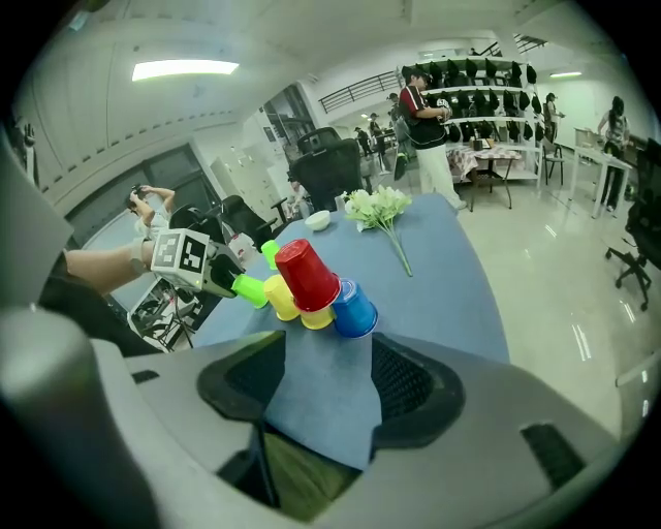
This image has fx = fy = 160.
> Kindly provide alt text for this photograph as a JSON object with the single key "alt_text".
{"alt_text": "Fisheye view of colourful plastic cups and white flowers on a blue table, with people and shelves in a bright room behind."}
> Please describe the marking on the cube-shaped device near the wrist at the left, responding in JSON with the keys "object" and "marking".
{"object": "cube-shaped device", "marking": "black and white square-patterned fiducial marker"}
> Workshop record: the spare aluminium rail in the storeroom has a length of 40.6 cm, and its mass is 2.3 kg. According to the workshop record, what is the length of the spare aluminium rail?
The spare aluminium rail is recorded as 40.6 cm long.
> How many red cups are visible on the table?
One red cup
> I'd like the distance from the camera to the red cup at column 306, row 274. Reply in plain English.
About 17.8 centimetres.
